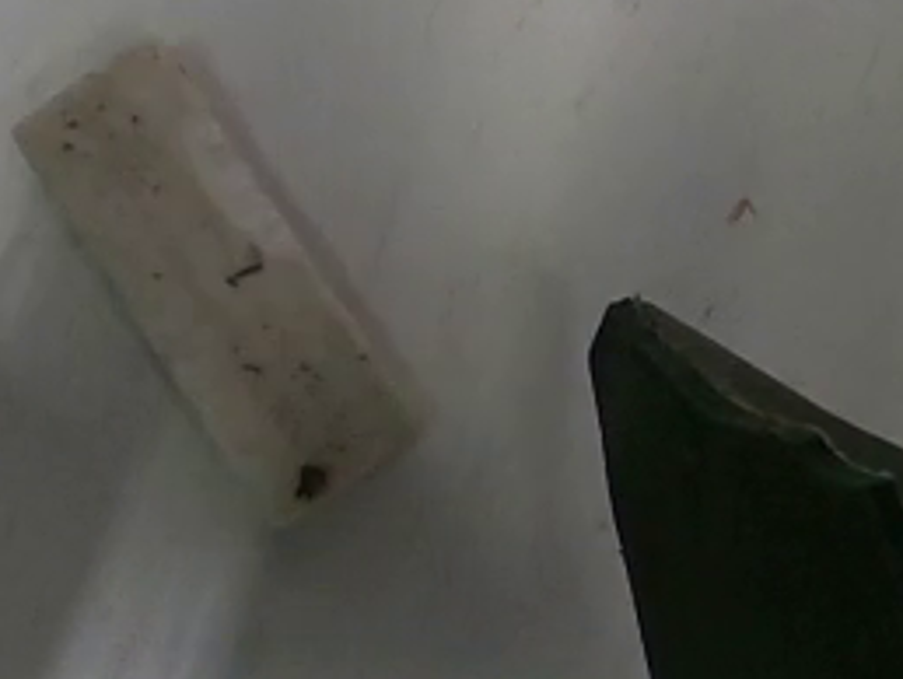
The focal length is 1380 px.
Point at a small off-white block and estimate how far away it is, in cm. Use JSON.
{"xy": [295, 386], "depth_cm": 15.1}
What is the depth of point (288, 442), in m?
0.151
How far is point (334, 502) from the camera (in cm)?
16.1
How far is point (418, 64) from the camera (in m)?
0.165
